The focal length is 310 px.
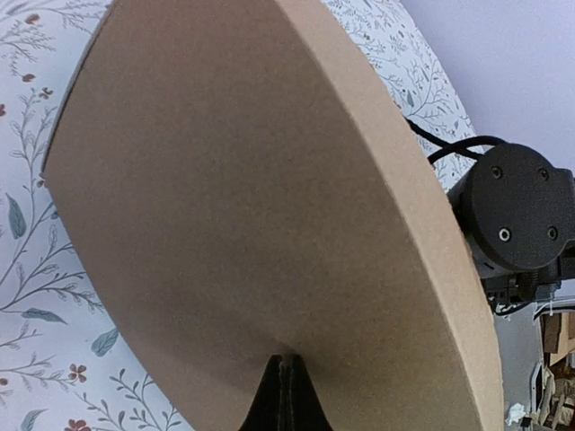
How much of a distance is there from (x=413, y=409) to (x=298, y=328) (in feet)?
0.155

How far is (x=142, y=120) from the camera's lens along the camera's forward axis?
93 mm

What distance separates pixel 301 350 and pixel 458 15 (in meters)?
0.733

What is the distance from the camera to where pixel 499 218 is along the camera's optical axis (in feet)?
0.340

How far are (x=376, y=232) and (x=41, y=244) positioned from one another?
0.713ft

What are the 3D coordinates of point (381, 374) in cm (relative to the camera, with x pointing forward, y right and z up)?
(7.9, 2.9, -4.9)

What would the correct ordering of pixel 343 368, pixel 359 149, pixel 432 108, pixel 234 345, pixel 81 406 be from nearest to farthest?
pixel 359 149
pixel 343 368
pixel 234 345
pixel 81 406
pixel 432 108

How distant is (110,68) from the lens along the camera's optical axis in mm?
93

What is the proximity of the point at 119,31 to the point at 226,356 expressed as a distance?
0.433ft

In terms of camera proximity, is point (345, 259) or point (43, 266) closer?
point (345, 259)

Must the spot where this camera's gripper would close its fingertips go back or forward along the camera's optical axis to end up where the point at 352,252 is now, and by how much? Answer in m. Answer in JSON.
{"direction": "back", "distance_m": 0.021}

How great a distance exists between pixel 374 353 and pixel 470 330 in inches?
1.25

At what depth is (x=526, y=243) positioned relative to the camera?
0.098 m

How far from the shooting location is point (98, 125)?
10.9 centimetres

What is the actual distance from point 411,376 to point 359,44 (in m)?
0.446

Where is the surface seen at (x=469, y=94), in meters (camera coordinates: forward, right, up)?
(0.573, 0.418, 0.262)

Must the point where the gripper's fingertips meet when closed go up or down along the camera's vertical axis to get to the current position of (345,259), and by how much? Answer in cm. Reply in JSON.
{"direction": "up", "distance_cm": 4.1}

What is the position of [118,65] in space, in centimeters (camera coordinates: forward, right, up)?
(9.1, -6.0, 5.2)

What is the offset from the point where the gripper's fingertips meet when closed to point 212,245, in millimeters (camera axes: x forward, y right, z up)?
(3, -23, 42)

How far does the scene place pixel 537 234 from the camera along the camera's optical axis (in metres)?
0.098

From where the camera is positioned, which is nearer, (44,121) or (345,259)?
(345,259)

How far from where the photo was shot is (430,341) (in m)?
0.068

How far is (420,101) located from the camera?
44.4 cm

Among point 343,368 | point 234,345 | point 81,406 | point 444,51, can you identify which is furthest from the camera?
point 444,51

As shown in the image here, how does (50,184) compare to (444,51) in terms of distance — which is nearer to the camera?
(50,184)

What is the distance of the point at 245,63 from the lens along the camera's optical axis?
6.8 centimetres

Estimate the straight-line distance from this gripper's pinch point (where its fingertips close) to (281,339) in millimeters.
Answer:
11
